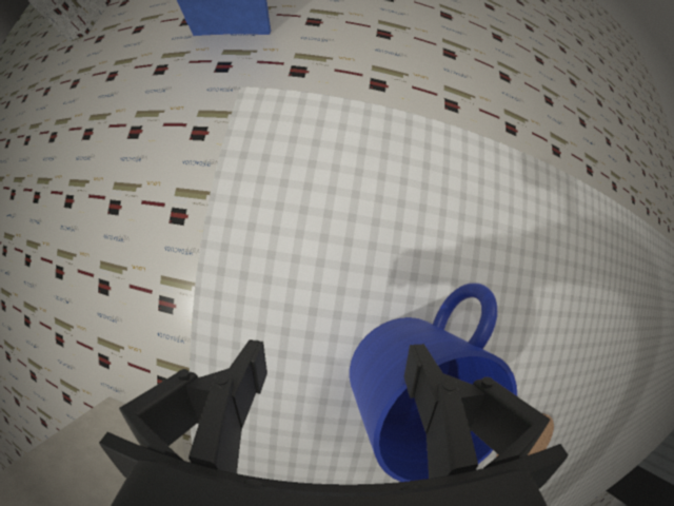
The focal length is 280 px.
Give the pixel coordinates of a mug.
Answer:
(387,380)

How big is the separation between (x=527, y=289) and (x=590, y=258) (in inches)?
4.76

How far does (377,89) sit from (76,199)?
1.613m

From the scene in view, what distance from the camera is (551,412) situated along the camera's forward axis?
0.224 meters

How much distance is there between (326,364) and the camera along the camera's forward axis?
0.203 m

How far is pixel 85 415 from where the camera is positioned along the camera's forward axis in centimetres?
73.7

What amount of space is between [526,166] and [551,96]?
6.088 feet

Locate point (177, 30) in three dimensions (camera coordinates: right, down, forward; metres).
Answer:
(-0.910, -1.270, 1.049)

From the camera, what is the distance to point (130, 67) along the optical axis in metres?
1.018

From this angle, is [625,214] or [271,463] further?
[625,214]

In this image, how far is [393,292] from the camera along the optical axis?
209mm

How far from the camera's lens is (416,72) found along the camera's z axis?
1157 mm

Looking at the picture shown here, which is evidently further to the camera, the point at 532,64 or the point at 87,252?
the point at 532,64

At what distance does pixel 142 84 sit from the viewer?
3.368 ft

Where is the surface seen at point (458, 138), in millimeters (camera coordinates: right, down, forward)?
(109, -102, 219)

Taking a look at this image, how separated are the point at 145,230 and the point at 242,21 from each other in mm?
1097

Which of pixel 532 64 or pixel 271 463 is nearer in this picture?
pixel 271 463

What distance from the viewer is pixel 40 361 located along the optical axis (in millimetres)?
908
